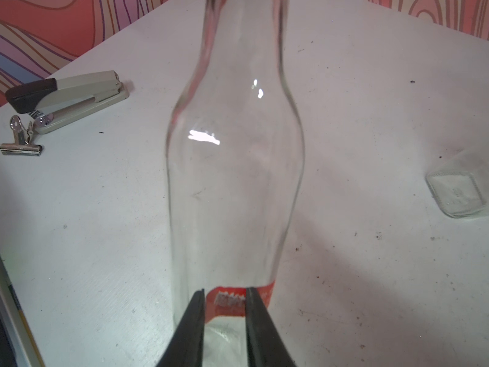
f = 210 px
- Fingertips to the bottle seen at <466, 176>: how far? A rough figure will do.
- 32 cm.
